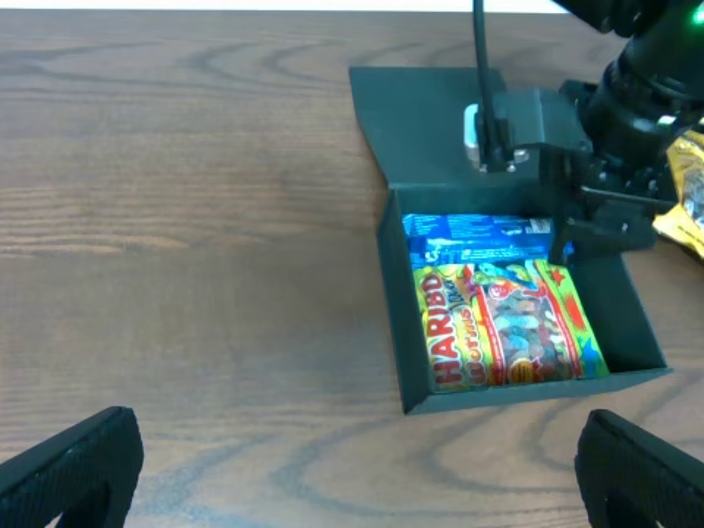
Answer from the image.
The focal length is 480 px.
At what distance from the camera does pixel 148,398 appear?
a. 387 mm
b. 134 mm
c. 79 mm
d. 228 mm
a
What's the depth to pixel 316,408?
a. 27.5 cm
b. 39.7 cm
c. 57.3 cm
b
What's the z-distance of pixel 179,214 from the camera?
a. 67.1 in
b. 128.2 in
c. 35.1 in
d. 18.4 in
d
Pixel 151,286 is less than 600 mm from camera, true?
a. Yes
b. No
a
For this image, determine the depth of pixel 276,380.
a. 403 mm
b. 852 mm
a
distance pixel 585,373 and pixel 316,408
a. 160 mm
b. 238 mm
b
